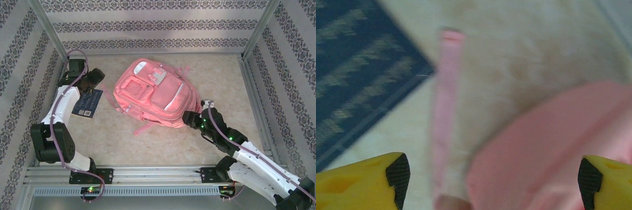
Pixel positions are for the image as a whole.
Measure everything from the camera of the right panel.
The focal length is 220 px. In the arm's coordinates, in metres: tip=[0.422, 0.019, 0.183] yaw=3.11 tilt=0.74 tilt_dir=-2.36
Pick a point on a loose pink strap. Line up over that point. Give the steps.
Loose pink strap: pixel (446, 117)
Spot straight below the gripper: (410, 123)
Error right in the image: about 0.041 m
Error up in the image: about 0.005 m
Image right, in the arm's axes = (cos(yaw), sin(yaw)) = (cos(3.11), sin(3.11)) = (-1.000, 0.032)
Image up, in the arm's axes = (-sin(yaw), cos(yaw)) = (-0.032, -1.000)
Move = error right * image right + error up * image up = 0.041 * (-1.000, 0.032) + 0.005 * (-0.032, -1.000) = (-0.041, -0.004) m
Target = tip + move = (0.422, 0.019) + (-0.041, -0.004) = (0.381, 0.015) m
Distance to move = sqrt((-0.041)^2 + (-0.004)^2) = 0.041 m
Lined up before the move (within 0.02 m)? 0.041 >= 0.02, so no
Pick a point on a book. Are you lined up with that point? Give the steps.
Book: pixel (355, 77)
Spot straight below the gripper: (410, 123)
Error right in the image: about -0.052 m
Error up in the image: about 0.047 m
Image right, in the arm's axes = (cos(yaw), sin(yaw)) = (cos(3.11), sin(3.11)) = (-1.000, 0.032)
Image up, in the arm's axes = (-sin(yaw), cos(yaw)) = (-0.032, -1.000)
Move = error right * image right + error up * image up = -0.052 * (-1.000, 0.032) + 0.047 * (-0.032, -1.000) = (0.050, -0.049) m
Target = tip + move = (0.422, 0.019) + (0.050, -0.049) = (0.472, -0.030) m
Distance to move = sqrt(0.050^2 + (-0.049)^2) = 0.070 m
Lined up (within 0.02 m)? 0.070 >= 0.02, so no
